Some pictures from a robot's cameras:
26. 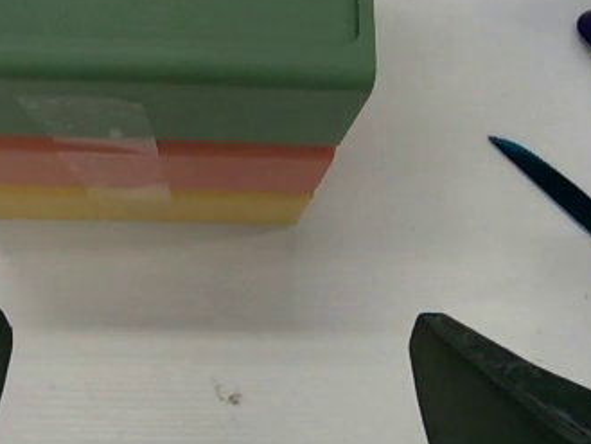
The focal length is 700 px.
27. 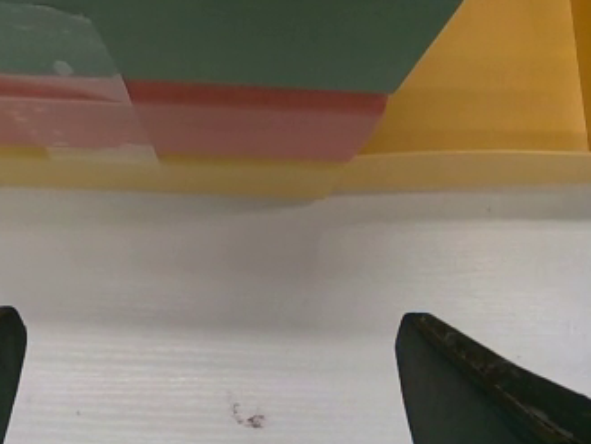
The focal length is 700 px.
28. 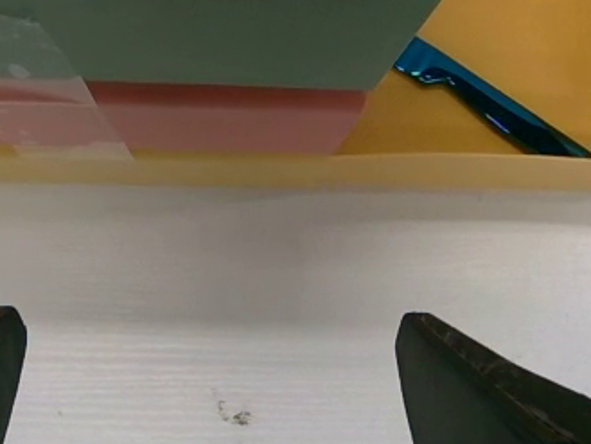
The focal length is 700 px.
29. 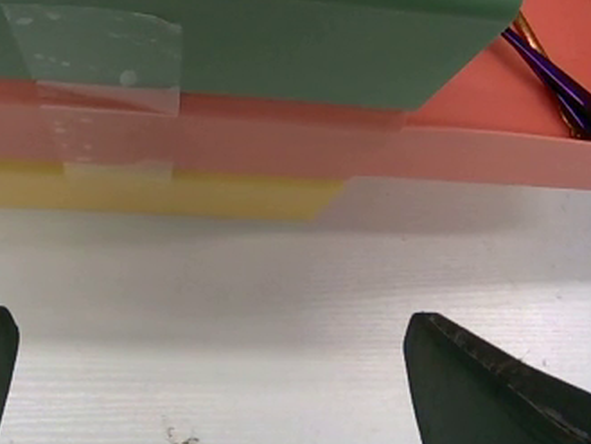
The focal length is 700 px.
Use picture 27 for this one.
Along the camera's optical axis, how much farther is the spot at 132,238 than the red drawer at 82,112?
approximately 124 mm
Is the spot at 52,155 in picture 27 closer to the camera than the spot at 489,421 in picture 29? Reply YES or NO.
NO
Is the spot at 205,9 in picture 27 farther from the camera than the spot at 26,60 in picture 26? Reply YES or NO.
NO
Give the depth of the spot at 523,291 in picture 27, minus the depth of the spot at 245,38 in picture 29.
171 mm
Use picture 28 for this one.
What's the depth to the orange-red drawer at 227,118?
approximately 209 mm
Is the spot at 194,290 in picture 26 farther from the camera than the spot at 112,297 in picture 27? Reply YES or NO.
YES
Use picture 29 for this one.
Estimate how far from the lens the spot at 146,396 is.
approximately 331 mm
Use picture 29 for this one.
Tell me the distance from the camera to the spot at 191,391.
approximately 336 mm
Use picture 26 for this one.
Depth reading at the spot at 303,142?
approximately 293 mm
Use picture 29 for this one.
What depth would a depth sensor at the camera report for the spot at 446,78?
approximately 207 mm
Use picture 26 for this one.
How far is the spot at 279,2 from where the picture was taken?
approximately 240 mm
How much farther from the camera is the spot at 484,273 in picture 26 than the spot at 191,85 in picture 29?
248 mm
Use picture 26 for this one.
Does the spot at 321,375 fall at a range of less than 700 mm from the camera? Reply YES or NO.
YES
